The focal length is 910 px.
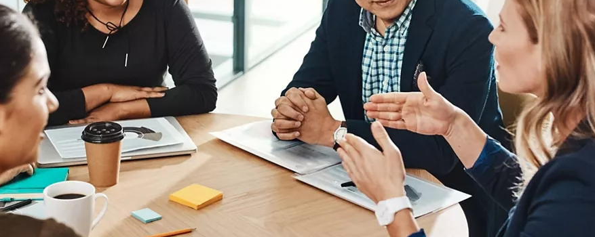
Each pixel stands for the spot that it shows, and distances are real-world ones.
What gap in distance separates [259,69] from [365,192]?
13.3ft

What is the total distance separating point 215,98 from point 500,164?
98 cm

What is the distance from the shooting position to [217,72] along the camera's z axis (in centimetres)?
516

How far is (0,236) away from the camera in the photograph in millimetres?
1049

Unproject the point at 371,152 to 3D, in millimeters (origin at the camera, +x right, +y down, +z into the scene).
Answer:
(129, 60, 1592)

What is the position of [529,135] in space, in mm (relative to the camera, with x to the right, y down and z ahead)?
(390, 29, 1541)

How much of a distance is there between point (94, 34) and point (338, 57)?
2.39 feet

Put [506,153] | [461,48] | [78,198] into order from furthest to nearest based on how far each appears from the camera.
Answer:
[461,48]
[506,153]
[78,198]

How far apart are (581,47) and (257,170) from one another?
853mm

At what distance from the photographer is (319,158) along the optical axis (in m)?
2.13

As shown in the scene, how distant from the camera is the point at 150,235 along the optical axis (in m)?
1.68

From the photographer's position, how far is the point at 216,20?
5.21 metres

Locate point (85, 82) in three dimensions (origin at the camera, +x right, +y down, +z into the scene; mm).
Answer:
(-626, -105, 2659)

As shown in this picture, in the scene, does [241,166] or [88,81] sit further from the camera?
[88,81]

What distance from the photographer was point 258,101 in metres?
5.03

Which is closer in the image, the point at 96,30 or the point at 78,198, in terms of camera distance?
the point at 78,198

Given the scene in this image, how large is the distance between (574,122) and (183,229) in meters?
0.73

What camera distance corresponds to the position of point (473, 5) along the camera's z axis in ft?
8.16

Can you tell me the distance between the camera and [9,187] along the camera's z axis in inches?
73.5

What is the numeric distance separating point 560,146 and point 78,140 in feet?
3.93

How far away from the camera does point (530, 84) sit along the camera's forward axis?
1.57 metres

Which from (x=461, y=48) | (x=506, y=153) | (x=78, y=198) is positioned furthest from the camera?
(x=461, y=48)

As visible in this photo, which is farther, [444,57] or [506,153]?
[444,57]
